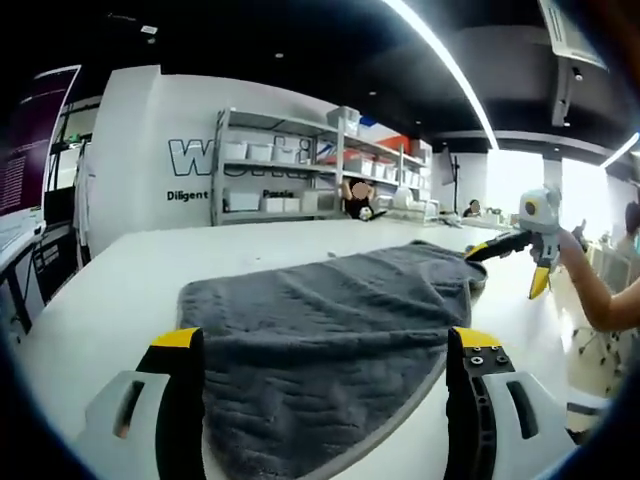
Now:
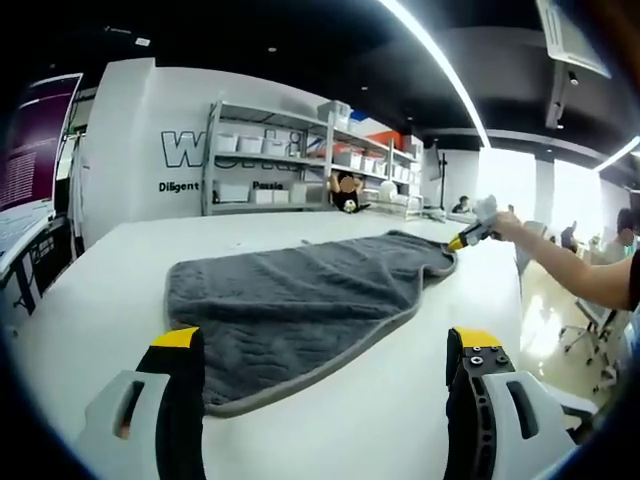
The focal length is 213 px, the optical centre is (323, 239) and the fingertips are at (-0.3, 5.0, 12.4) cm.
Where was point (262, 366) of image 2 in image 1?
[325, 429]
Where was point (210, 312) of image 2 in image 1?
[240, 355]
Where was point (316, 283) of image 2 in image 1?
[357, 306]
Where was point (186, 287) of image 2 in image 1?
[203, 316]
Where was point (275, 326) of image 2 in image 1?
[327, 369]
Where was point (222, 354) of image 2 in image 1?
[268, 416]
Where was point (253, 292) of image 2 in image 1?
[287, 322]
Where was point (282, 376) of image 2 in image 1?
[353, 438]
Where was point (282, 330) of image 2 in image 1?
[337, 374]
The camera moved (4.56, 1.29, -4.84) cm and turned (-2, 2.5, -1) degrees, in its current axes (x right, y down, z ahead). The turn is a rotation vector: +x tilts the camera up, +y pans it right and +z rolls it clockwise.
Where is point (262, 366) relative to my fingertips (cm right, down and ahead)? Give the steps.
Match in image 1: (325, 429)
Lens distortion: too large to triangulate
Depth ≈ 15.1 cm
Right of the camera ≈ -5.2 cm
Down from the camera ≈ 10.7 cm
From the fingertips = (right, down, depth) − fingertips = (-5.2, 10.7, 15.1) − (-0.3, 5.0, 12.4) = (-4.9, 5.7, 2.7) cm
Between the fingers? no
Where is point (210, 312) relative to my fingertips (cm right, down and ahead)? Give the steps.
Match in image 1: (240, 355)
Lens distortion: too large to triangulate
Depth ≈ 20.7 cm
Right of the camera ≈ -12.9 cm
Down from the camera ≈ 8.3 cm
From the fingertips = (right, down, depth) − fingertips = (-12.9, 8.3, 20.7) − (-0.3, 5.0, 12.4) = (-12.6, 3.3, 8.3) cm
Between the fingers? no
